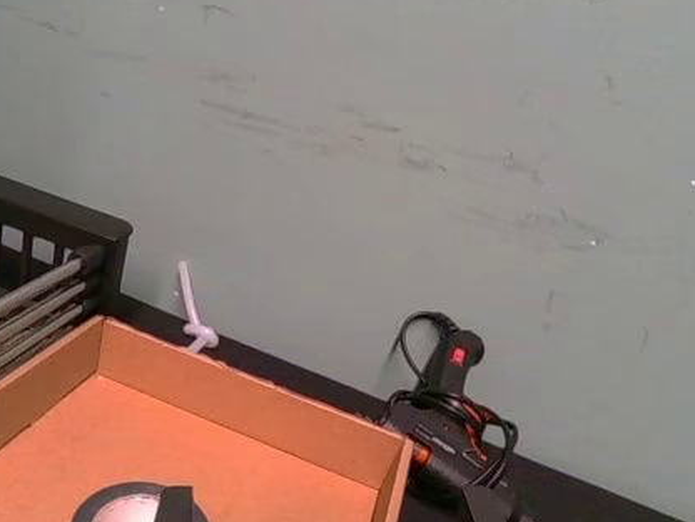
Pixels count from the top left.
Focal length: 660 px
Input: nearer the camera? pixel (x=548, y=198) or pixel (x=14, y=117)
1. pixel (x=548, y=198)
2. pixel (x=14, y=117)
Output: 1.
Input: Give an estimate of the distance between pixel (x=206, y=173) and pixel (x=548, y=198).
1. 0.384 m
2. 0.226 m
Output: 2.
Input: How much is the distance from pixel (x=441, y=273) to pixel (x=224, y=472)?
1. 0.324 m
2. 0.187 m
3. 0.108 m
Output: 2.
